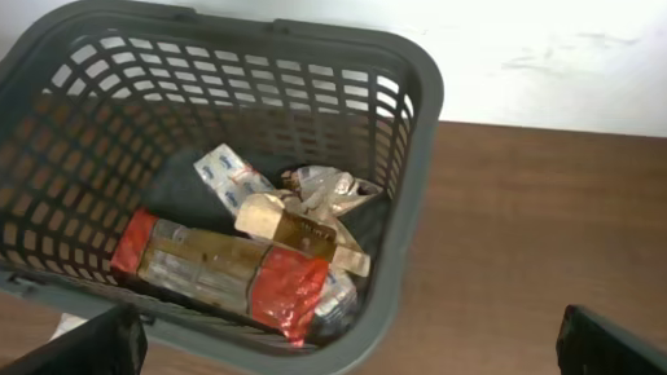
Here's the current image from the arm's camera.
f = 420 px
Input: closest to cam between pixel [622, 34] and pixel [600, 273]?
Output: pixel [622, 34]
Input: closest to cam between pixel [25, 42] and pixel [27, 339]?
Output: pixel [25, 42]
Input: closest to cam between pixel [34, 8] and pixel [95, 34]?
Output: pixel [95, 34]
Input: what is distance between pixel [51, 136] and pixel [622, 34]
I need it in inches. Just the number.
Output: 26.0
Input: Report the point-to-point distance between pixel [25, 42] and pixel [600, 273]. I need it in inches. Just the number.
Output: 28.6
